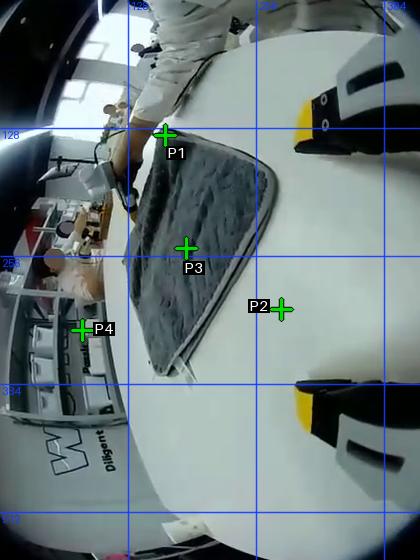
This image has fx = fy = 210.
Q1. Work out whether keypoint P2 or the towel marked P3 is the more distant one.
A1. the towel marked P3

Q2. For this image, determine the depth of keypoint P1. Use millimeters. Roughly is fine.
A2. 254 millimetres

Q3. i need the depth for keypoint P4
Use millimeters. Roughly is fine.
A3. 2535 millimetres

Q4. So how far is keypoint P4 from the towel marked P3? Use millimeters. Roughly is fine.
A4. 3005 millimetres

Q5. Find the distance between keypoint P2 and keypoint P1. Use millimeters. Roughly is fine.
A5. 287 millimetres

